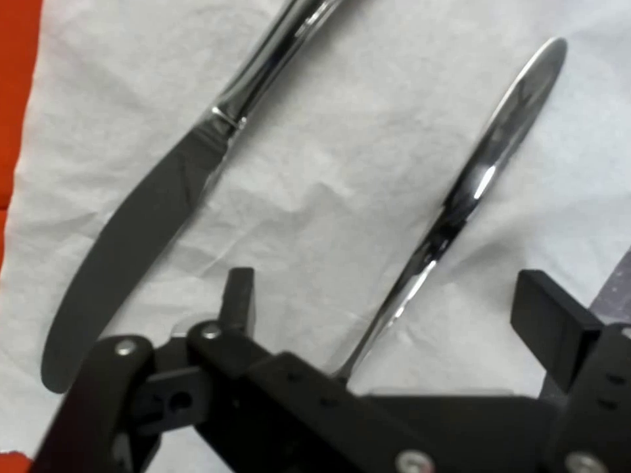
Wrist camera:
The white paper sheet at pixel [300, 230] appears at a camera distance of 16.6 cm.
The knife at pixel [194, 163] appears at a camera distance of 15.7 cm.
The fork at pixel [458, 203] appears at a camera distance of 16.1 cm.
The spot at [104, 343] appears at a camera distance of 10.5 cm.
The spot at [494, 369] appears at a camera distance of 18.1 cm.
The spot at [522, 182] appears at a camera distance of 15.8 cm.
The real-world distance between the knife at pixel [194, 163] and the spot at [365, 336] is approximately 8.7 cm.
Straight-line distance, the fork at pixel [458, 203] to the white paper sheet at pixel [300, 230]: 5.3 cm.
